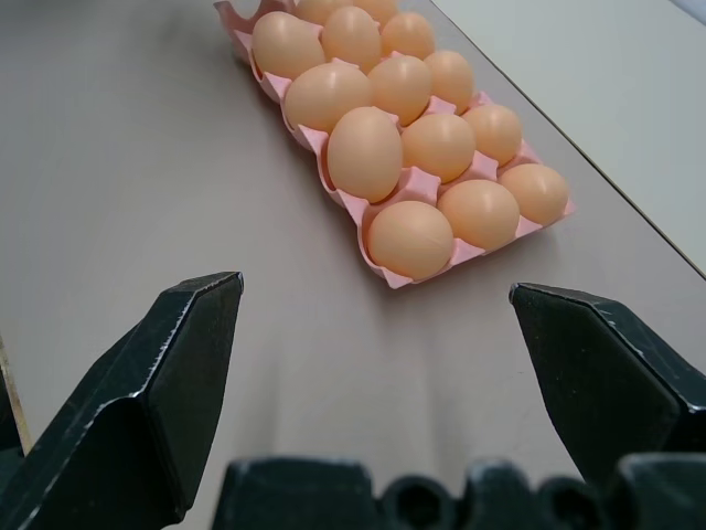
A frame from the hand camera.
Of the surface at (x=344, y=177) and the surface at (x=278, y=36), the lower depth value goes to the surface at (x=344, y=177).
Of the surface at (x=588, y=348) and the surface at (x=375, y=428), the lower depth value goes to the surface at (x=588, y=348).
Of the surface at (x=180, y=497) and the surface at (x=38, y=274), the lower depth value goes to the surface at (x=180, y=497).
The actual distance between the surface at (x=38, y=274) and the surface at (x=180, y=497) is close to 17.0 cm.
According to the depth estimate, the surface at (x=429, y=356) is 21.5 cm from the camera.
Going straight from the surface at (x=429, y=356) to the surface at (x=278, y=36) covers 19.7 cm.
